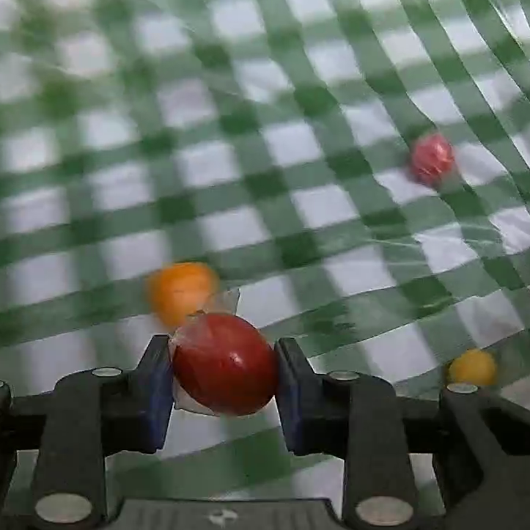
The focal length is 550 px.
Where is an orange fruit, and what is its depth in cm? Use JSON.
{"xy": [184, 289], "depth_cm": 28.7}
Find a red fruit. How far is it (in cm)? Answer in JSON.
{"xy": [225, 361], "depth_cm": 13.1}
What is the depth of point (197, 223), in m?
0.341
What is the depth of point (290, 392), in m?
0.112
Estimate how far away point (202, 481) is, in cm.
24.1
